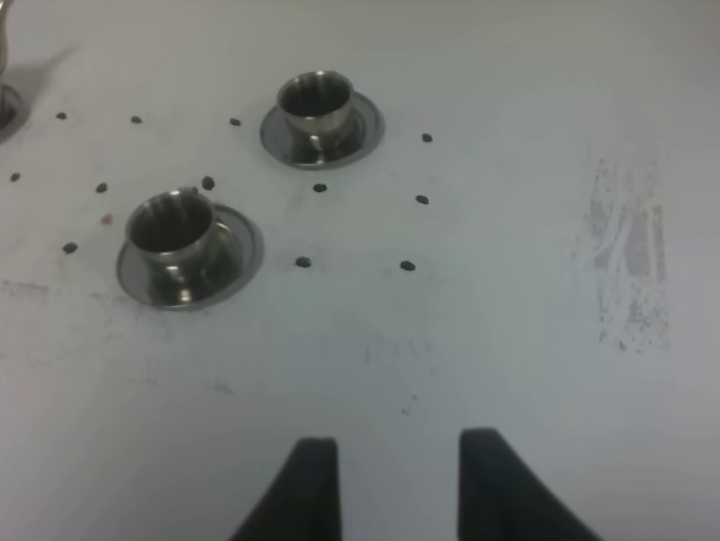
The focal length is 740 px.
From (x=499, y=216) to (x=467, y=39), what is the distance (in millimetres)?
221

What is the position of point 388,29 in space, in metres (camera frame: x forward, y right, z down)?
(0.676, 0.025, -0.216)

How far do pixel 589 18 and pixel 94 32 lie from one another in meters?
0.46

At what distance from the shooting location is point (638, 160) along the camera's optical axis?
531mm

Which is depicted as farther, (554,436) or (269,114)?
(269,114)

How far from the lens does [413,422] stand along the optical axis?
406mm

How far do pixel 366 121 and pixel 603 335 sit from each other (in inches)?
9.99

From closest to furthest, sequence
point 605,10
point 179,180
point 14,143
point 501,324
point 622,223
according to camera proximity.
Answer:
point 501,324
point 622,223
point 179,180
point 14,143
point 605,10

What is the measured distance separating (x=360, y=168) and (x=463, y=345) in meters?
0.18

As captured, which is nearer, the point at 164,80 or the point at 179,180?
the point at 179,180

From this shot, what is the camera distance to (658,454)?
1.258ft

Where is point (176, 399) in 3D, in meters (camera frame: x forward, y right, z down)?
(0.429, -0.105, 0.074)

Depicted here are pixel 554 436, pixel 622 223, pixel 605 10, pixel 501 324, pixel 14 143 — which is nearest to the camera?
pixel 554 436

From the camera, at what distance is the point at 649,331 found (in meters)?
0.43

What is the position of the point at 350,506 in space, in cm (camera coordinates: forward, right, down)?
(37.8, -0.5, 12.0)

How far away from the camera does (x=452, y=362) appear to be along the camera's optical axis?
431 millimetres

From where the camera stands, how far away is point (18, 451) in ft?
1.36

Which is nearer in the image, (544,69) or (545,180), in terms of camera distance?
(545,180)

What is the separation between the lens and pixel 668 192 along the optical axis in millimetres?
508

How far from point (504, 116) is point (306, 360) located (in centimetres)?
26.3

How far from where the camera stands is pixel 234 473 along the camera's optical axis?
39.6 cm

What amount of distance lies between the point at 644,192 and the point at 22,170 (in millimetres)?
462

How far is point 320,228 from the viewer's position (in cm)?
51.4
